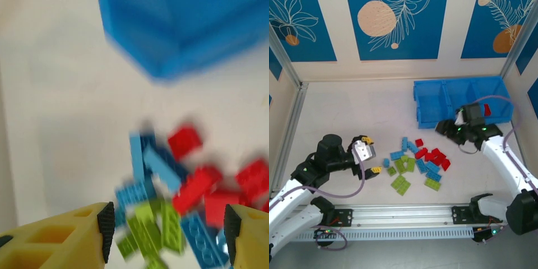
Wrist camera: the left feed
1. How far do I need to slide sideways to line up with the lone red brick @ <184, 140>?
19 mm to the right.
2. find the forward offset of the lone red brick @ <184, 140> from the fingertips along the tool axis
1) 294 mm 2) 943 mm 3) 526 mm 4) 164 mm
4) 164 mm
